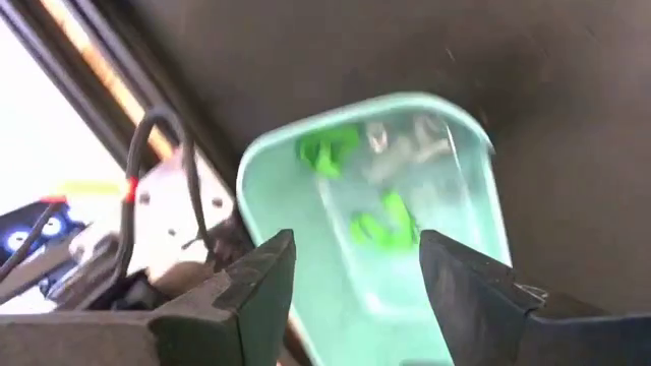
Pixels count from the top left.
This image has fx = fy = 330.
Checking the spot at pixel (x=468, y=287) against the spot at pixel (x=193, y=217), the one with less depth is the spot at pixel (x=468, y=287).
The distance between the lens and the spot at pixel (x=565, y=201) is 15.4 cm.
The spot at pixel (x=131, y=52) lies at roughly 18.5 cm from the camera.
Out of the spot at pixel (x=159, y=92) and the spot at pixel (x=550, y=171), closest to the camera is the spot at pixel (x=550, y=171).
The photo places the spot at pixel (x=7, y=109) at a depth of 26.7 cm.
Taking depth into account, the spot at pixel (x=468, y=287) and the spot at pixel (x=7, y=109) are 36.2 cm apart.
